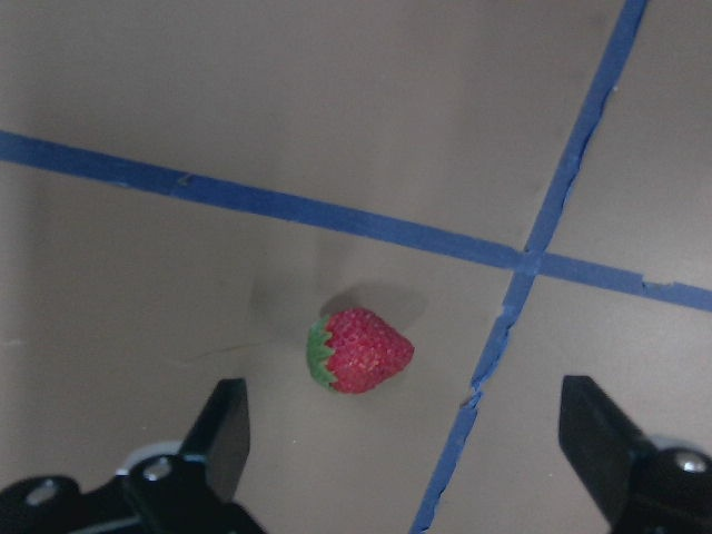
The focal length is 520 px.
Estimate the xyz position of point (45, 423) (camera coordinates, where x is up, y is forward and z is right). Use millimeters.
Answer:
(-65, 212, -131)

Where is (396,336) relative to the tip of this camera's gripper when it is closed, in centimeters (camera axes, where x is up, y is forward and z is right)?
(1.2, 3.8, 0.1)

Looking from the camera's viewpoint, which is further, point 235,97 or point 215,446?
point 235,97

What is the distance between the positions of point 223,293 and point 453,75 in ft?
0.39

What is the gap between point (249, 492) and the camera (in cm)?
24.1

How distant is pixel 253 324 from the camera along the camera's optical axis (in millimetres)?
210

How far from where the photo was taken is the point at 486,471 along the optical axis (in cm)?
25.8

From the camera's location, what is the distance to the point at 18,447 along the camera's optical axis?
0.21m

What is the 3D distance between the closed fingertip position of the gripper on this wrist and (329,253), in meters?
0.07

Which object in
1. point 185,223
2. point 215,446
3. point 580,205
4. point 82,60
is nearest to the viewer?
point 215,446

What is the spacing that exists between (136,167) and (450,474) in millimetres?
197

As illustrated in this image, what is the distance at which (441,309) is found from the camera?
8.68 inches

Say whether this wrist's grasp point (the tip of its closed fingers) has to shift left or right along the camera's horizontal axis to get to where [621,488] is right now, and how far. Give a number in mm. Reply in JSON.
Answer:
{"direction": "right", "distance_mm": 42}

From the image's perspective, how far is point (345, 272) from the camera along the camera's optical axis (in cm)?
20.8

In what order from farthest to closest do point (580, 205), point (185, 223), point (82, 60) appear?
point (580, 205)
point (185, 223)
point (82, 60)

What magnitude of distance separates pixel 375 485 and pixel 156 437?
104mm

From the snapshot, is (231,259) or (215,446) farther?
(231,259)

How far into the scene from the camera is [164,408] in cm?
21.8

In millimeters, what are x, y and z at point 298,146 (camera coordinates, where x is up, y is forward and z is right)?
(43, 187, -24)

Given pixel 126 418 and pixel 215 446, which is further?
pixel 126 418

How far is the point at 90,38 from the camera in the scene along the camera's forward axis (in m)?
0.17

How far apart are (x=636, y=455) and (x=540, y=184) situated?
0.403ft

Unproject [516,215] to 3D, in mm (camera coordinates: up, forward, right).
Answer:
(20, 209, 61)

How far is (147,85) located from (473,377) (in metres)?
0.18

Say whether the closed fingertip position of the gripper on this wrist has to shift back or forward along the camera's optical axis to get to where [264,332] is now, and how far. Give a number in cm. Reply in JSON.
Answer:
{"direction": "forward", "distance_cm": 5.3}

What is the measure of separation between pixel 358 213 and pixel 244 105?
56 mm

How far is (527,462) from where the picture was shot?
260 millimetres
